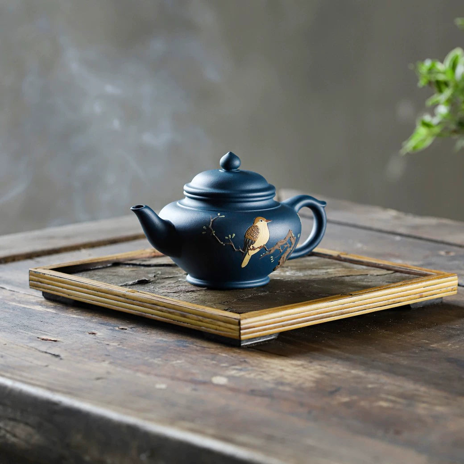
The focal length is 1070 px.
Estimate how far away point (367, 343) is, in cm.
74.0
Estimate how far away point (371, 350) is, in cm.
72.6
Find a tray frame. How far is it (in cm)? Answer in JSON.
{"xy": [250, 320], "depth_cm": 72.4}
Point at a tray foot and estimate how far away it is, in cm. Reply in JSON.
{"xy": [240, 341], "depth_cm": 72.9}
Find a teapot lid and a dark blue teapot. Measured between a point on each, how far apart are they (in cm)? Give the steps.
Teapot lid: at (229, 184), depth ≈ 80.6 cm
Dark blue teapot: at (230, 228), depth ≈ 78.9 cm
Offset across the image ≈ 3.4 cm
Depth offset = 80.6 - 78.9 = 1.7 cm
Total distance = sqrt(offset across the image^2 + depth offset^2) = sqrt(3.4^2 + 1.7^2) = 3.8 cm
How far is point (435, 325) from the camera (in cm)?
78.6
